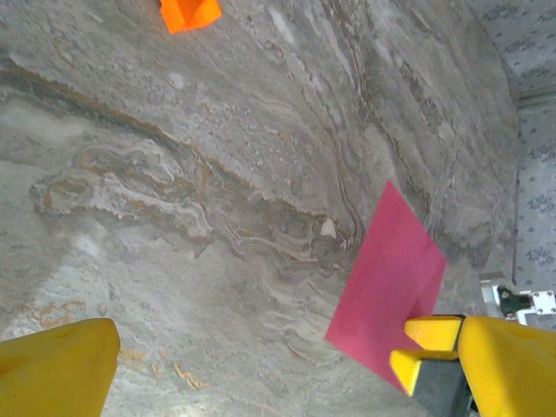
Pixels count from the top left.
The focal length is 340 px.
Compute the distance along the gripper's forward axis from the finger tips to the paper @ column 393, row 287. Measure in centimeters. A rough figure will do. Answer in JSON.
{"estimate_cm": 25}
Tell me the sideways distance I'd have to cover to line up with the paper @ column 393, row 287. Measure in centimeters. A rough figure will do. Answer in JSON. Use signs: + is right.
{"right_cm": 12}
